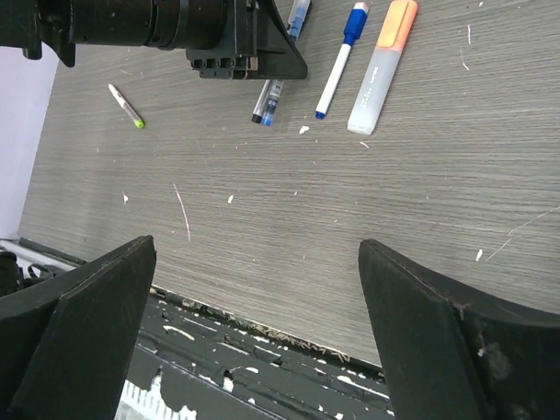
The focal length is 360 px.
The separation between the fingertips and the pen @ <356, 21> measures 26.9 centimeters.
